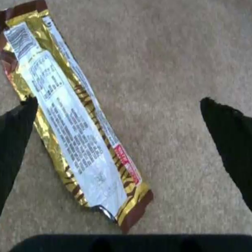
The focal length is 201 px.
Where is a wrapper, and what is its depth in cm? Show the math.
Pixel: (70, 120)
Opposite edges: (39, 134), (98, 101)
Size in the image = sqrt((98 - 39)^2 + (134 - 101)^2) = 68 px
Actual size: about 6.5 cm
Depth = focal length * actual size / size in the image = 201 * 6.5 / 68 = 19.2 cm
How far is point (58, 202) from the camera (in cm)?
16.8
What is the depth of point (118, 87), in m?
0.236
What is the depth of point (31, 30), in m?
0.218
